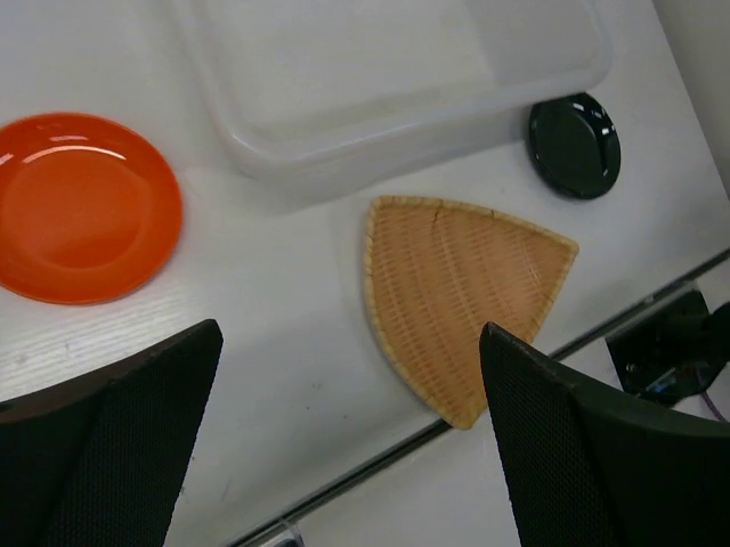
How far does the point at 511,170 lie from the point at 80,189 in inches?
17.35

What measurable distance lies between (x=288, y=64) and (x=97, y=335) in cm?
30.2

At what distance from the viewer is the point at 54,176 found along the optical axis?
1.135ft

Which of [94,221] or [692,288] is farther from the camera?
[692,288]

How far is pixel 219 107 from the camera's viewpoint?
0.293 m

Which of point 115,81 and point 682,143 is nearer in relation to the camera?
point 115,81

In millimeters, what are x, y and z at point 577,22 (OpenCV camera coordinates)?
(211, -253, 439)

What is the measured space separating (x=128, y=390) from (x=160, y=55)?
0.395 metres

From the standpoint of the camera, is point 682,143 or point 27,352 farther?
point 682,143

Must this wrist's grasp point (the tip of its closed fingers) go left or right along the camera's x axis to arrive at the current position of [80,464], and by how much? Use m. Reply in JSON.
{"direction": "left", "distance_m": 0.043}

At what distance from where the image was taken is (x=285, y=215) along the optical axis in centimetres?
41.6

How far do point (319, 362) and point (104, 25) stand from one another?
1.134ft

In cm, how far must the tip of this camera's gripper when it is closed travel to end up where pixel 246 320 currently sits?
26.0

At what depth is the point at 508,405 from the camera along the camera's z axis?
11.6 cm

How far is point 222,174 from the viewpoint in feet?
1.309

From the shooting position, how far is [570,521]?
0.081m

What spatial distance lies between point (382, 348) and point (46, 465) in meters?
0.354

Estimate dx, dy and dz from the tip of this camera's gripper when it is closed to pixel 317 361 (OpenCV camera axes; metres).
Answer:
(-0.037, 0.060, 0.259)

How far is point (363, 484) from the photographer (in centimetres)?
40.3

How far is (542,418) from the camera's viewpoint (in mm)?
94

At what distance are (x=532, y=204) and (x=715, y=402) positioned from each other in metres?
0.384

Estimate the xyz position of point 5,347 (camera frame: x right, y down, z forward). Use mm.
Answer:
(-261, 50, 322)

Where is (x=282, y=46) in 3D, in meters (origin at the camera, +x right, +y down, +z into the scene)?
(-0.081, -0.228, 0.438)

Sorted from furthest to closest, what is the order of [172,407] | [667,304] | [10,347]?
[667,304], [10,347], [172,407]

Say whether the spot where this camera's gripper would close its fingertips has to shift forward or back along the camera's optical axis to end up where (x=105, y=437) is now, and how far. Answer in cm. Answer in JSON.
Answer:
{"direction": "back", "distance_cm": 6.6}

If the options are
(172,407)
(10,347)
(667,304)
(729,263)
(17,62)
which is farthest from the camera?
(729,263)

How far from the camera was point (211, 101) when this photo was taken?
0.969 ft
